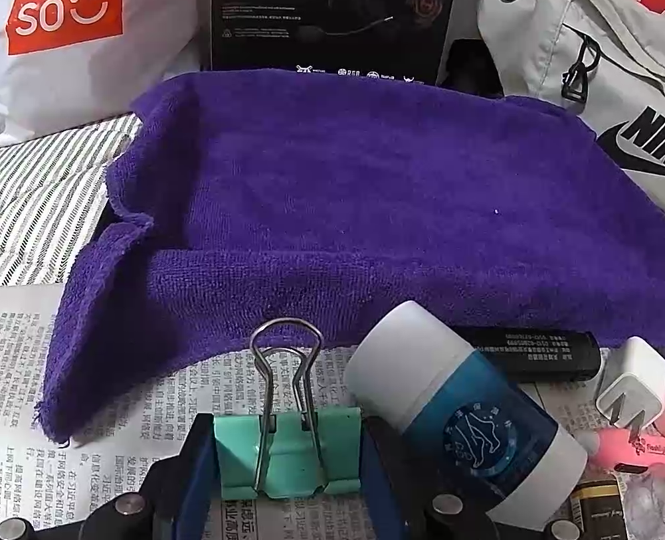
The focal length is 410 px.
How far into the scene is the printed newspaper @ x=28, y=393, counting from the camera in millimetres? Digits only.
110
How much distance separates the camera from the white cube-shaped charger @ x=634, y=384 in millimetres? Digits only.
124
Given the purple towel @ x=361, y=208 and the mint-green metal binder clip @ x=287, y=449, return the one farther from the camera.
purple towel
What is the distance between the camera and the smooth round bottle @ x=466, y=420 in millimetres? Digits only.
99
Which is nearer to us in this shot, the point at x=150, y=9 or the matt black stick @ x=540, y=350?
matt black stick @ x=540, y=350
